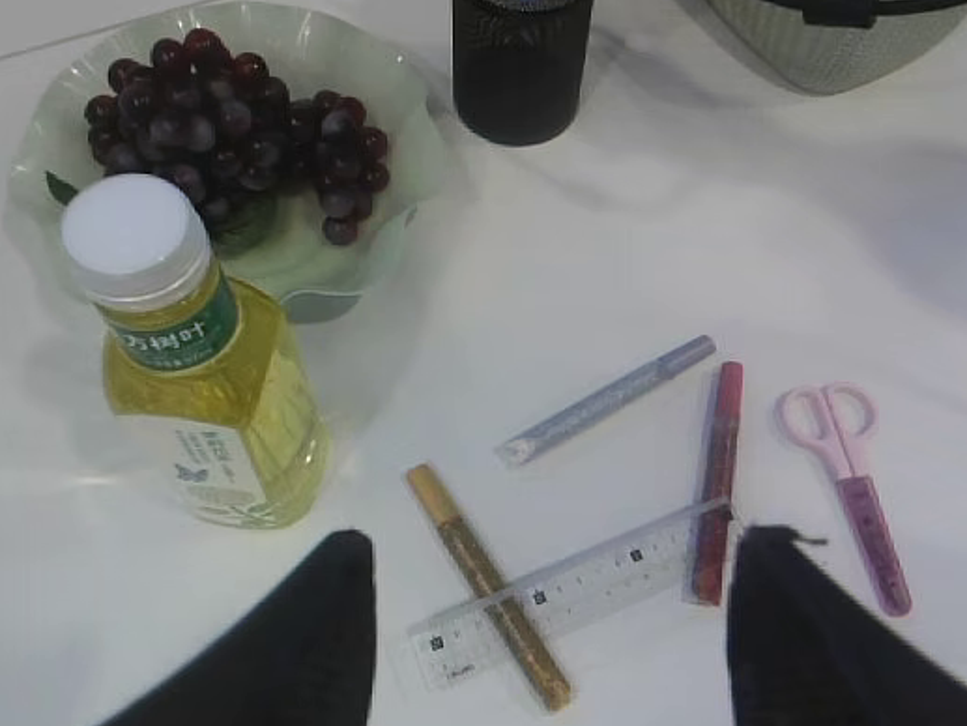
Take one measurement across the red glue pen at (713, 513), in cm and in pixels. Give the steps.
Physical size ≈ 12.8 cm
Edges: (702, 602), (733, 361)
Size in the image = √((733 − 702)² + (602 − 361)²) = 243 px
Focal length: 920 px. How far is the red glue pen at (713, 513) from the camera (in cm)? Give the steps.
Depth = focal length × physical size ÷ size in the image = 920 × 12.8 ÷ 243 = 48.5 cm
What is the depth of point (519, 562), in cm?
44.2
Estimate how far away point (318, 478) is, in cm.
44.9
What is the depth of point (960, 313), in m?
0.524
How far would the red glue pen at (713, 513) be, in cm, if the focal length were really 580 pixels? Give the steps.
Depth = focal length × physical size ÷ size in the image = 580 × 12.8 ÷ 243 = 30.6 cm
